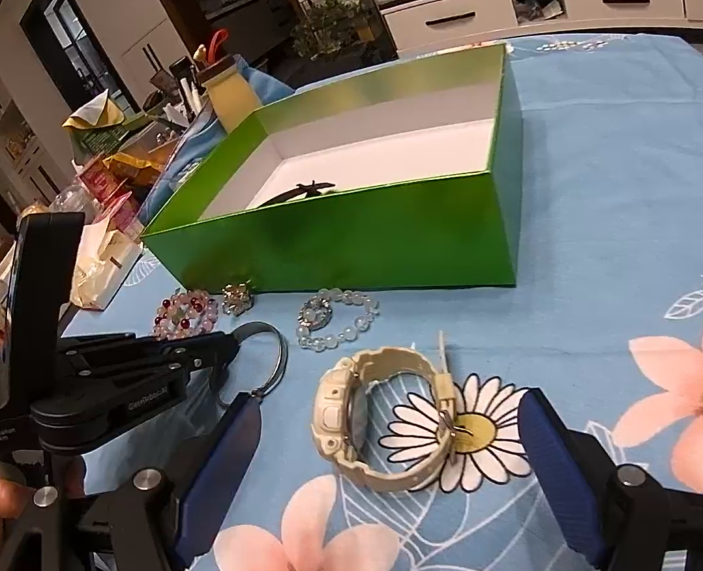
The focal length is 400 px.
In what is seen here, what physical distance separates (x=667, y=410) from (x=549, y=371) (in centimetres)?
6.0

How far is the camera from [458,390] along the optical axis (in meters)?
0.180

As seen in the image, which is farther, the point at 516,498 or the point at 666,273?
the point at 666,273

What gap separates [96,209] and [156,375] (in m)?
0.649

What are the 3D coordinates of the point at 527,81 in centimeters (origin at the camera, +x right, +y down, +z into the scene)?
(18.5, -22.3, 36.4)

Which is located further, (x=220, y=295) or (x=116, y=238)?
(x=116, y=238)

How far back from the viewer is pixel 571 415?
0.478ft

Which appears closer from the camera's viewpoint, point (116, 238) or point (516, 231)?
point (516, 231)

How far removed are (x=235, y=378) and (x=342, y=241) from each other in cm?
11.3

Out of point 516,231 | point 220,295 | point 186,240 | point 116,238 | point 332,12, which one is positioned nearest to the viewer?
point 516,231

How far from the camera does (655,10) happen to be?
1067 millimetres

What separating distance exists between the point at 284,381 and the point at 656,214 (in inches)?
9.77

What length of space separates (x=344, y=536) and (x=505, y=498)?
0.236ft

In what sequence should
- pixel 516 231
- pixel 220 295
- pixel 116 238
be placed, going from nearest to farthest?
pixel 516 231 → pixel 220 295 → pixel 116 238

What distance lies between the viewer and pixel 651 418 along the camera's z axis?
0.126m

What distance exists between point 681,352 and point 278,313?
0.242 m

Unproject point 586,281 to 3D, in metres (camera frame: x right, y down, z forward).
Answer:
(0.123, -0.002, 0.185)

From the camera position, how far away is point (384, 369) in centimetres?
19.1

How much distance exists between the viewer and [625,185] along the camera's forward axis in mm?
215

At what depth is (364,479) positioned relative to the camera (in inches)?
5.81

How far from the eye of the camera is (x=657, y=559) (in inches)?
1.65

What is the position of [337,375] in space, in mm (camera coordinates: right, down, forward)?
(-6, 38, 166)

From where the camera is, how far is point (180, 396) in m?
0.187
